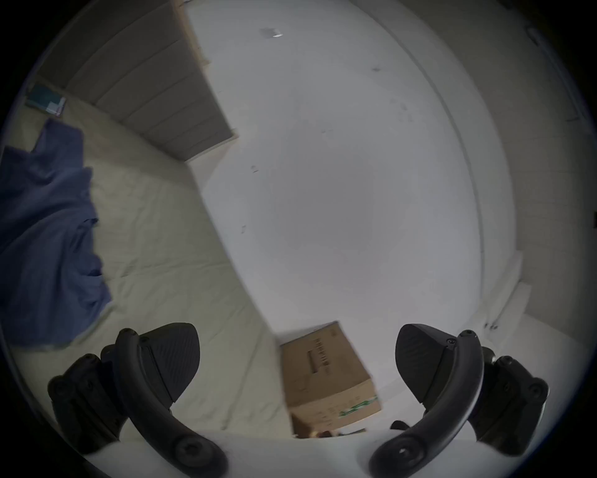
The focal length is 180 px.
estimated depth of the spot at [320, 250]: 116.3 centimeters.
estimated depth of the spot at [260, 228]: 111.6 centimeters.
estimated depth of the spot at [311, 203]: 113.6 centimeters.
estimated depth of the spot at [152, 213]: 41.5 centimeters.
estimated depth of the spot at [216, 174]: 105.4 centimeters.
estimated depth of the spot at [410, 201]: 121.3 centimeters.
